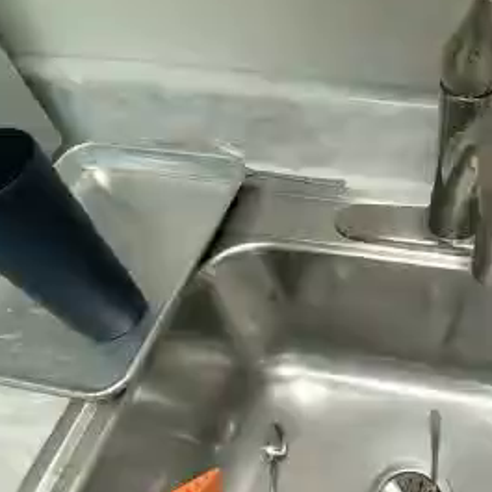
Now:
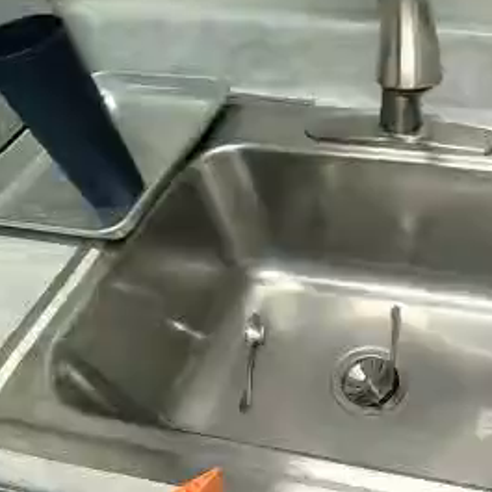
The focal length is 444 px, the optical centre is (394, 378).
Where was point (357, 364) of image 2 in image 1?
[394, 482]
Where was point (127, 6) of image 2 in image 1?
[117, 69]
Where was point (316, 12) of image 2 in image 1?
[350, 84]
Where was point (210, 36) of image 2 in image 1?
[220, 108]
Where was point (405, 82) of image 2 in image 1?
out of view
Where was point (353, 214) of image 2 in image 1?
[391, 316]
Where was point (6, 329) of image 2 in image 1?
out of view
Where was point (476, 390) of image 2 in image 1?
out of view
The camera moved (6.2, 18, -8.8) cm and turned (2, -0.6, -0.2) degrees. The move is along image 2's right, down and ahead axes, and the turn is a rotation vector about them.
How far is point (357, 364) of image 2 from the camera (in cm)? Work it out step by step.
In image 1: (394, 482)
Lens distortion: small
Corrected for the turn = (394, 482) rotated by (-2, 0.6, 0.2) degrees = (398, 499)
Parallax in y = 499 - 364 = 135 px
Pixels from centre = 499 - 378 = 121 px
Depth = (focal length * move down - pixels from centre * move ahead) / parallax = (444 * 18 - 121 * (-8.8)) / 135 = (7992 - (-1064.8)) / 135 = 9056.8 / 135 = 67.1 cm
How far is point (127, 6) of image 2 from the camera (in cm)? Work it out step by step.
In image 1: (117, 69)
Lens distortion: too large to triangulate
Depth by eye ~ 60.0 cm
